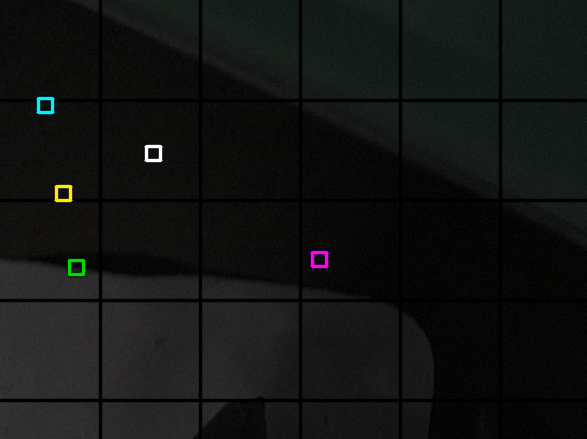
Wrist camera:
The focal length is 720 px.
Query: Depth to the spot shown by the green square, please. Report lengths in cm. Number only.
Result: 10.4
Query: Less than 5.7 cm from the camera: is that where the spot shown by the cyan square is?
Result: No.
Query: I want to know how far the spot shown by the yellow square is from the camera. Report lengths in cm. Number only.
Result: 10.3
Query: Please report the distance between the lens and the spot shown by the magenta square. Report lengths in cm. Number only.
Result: 9.9
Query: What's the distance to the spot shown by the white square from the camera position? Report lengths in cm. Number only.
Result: 10.0
